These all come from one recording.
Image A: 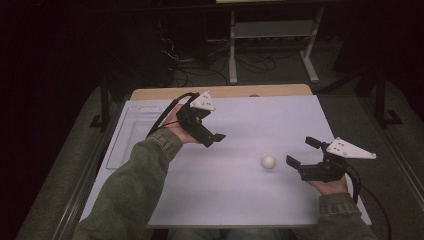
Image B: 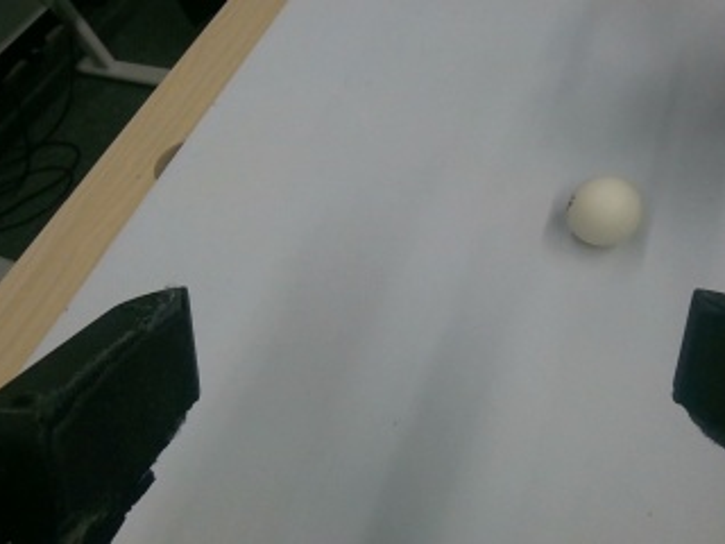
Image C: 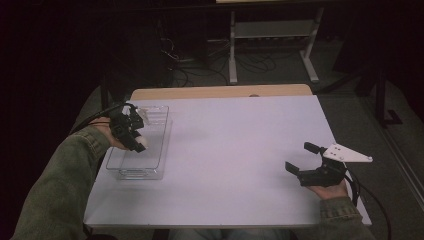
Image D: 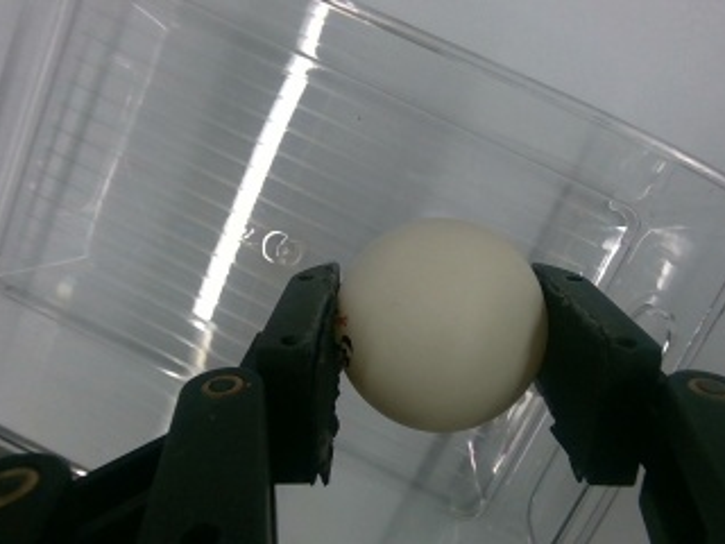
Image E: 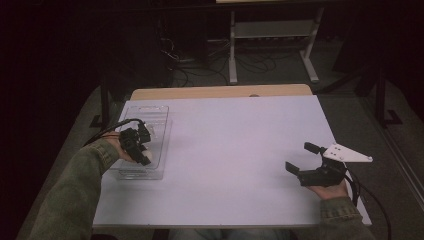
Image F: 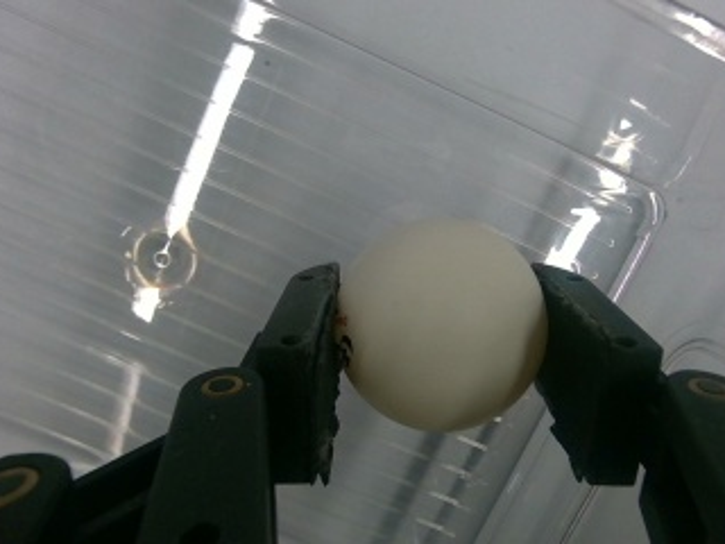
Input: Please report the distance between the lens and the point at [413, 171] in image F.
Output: 14.2 centimetres
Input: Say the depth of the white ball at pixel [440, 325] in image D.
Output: 7.2 centimetres
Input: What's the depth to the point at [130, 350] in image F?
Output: 15.9 centimetres
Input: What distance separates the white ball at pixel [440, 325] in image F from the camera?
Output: 7.1 centimetres
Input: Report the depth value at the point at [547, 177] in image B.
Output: 31.9 centimetres
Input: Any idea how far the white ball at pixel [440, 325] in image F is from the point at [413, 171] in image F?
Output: 8.0 centimetres
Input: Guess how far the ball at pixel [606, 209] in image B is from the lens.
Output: 25.9 centimetres
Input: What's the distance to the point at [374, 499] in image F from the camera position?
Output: 16.2 centimetres
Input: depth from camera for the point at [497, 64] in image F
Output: 13.8 centimetres
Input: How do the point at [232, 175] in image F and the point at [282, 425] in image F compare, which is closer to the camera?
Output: the point at [282, 425] in image F
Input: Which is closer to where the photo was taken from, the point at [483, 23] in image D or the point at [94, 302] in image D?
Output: the point at [483, 23] in image D
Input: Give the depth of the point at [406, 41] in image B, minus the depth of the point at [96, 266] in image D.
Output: 17.9 centimetres
